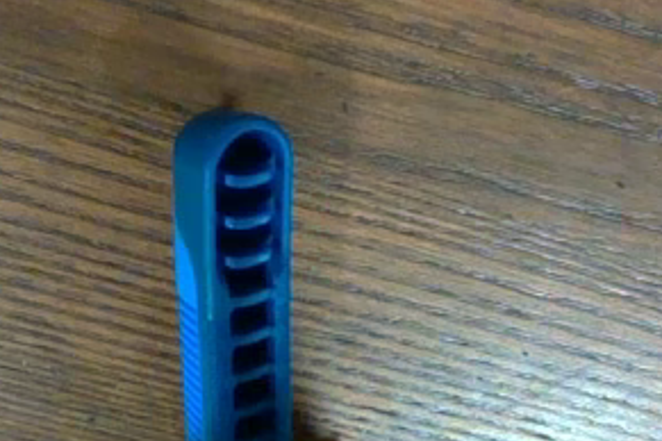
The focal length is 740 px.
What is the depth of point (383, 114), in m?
0.084
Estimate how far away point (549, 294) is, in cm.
9.2
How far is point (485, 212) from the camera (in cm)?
8.8
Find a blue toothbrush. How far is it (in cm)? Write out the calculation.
Location: (235, 151)
Opposite edges: (185, 387), (290, 387)
Apparent size = 290 - 185 = 105 px
Actual size: about 1.2 cm
Distance from the camera = focal length * actual size / apparent size = 740 * 1.2 / 105 = 8.5 cm
